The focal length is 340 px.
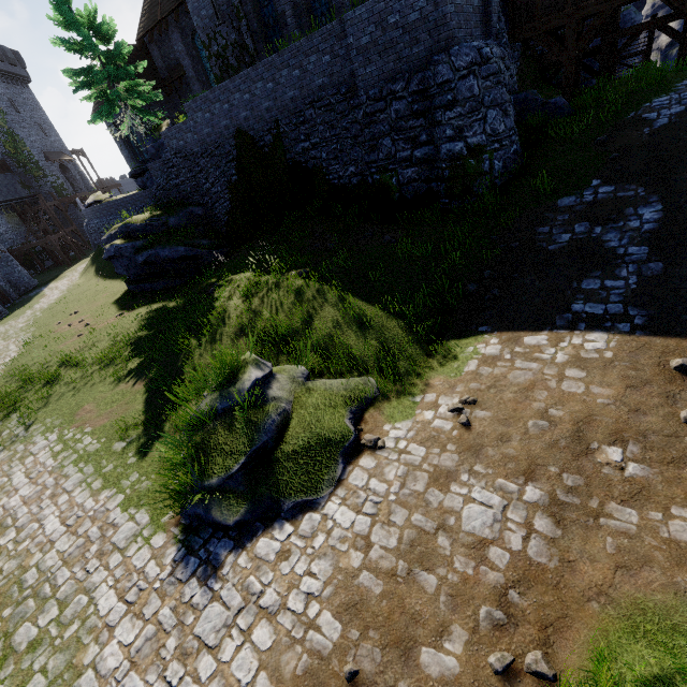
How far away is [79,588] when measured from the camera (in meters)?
5.68

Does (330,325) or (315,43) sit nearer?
(330,325)

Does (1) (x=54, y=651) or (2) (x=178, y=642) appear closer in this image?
(2) (x=178, y=642)

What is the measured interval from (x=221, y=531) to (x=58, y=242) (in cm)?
4548

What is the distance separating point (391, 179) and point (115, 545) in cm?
1329

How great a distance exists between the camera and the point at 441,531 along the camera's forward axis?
479cm

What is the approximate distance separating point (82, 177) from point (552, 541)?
2654 inches

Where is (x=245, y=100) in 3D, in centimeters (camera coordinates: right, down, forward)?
(-435, -1076, 1520)

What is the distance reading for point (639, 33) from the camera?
15.2m

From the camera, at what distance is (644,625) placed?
3.49m

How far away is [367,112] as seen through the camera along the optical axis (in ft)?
40.7

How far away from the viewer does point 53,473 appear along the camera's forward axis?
841 cm

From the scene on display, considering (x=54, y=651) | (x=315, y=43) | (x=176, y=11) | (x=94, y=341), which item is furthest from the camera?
(x=176, y=11)

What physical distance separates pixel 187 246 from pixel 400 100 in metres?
13.3

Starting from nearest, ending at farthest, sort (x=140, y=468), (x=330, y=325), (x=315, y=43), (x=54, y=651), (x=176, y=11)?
(x=54, y=651), (x=140, y=468), (x=330, y=325), (x=315, y=43), (x=176, y=11)

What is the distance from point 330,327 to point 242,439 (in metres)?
4.21

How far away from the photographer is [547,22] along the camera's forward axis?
13.4 metres

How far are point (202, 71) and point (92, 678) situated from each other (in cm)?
3166

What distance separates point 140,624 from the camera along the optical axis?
496 cm

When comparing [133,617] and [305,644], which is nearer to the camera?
[305,644]

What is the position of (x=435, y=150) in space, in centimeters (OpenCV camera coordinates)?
(310, -650, 1159)

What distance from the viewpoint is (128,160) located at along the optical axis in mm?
29828

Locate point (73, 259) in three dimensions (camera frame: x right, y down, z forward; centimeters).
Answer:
(-3173, -990, 4038)
